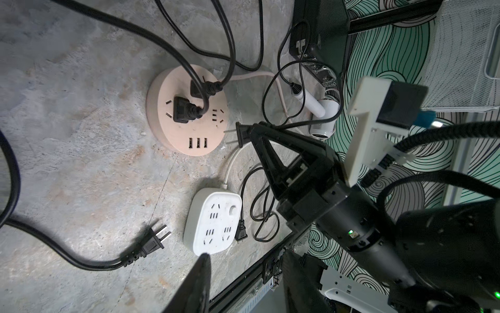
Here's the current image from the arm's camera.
How far away along the pointing direction is the black plug @ 150,244 from the gripper fingertips?
[a] 3.6 in
[b] 1.8 in
-> a
Find the left/right offset of the black plug @ 150,244 relative to the tips of the gripper.
[a] left: 4.8 in
[b] right: 4.8 in
-> a
